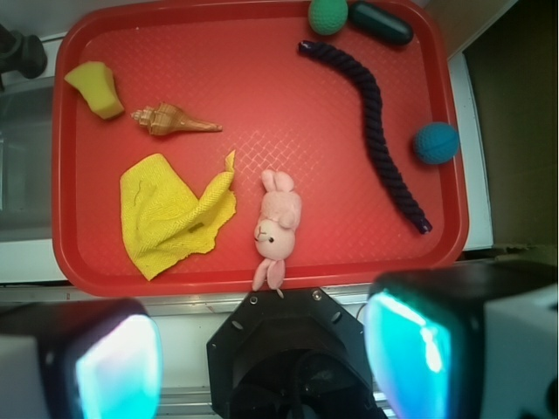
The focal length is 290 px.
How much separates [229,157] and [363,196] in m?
0.138

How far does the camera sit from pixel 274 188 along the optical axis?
0.261 metres

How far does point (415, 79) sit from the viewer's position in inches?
11.69

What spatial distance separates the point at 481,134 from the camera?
29.7 centimetres

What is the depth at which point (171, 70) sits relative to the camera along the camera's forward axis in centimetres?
29.0

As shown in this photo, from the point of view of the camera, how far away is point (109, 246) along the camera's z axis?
10.94 inches

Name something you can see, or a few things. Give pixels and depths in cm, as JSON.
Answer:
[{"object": "green sponge", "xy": [96, 89], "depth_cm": 26.1}]

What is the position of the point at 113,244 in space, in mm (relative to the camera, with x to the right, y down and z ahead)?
(-149, 31, 278)

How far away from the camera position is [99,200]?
280mm

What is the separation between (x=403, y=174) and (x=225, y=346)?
23.7 cm

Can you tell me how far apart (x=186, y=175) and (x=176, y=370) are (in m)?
0.191

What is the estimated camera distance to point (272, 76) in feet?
0.956

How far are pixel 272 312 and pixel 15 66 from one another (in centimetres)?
37.0

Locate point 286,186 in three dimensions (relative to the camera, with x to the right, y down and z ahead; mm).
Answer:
(18, -25, 260)

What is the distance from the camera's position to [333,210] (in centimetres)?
28.4
